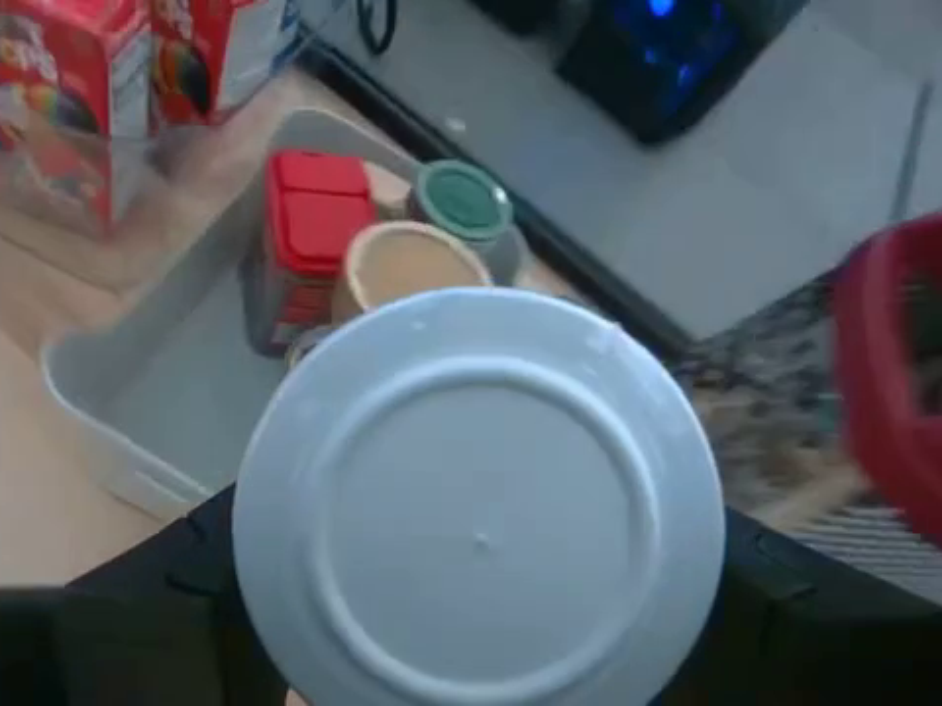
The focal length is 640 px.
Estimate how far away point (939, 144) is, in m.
3.392
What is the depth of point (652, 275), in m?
1.978
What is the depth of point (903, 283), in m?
0.212
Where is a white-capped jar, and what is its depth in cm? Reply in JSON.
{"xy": [479, 518], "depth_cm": 5.9}
